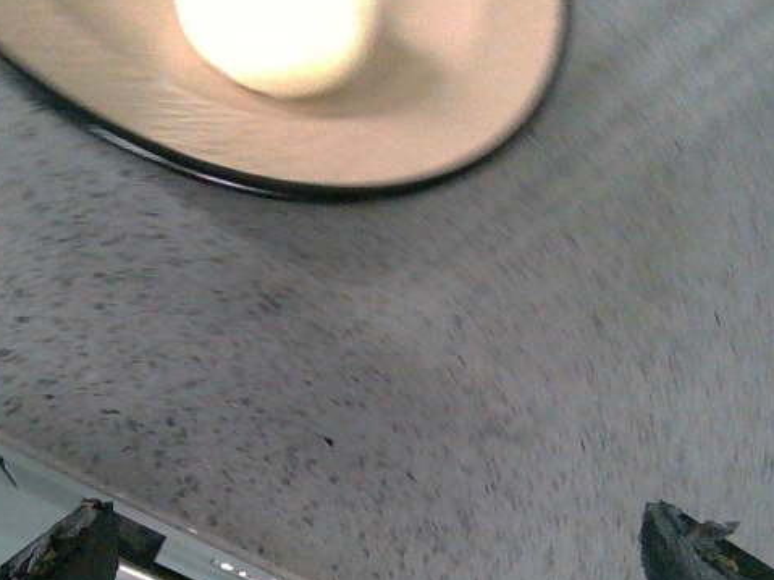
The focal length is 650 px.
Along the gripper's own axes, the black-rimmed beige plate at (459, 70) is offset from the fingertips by 3.9 cm to the right, 5.2 cm up and 15.7 cm forward.
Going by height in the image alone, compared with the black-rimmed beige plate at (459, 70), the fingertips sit lower.
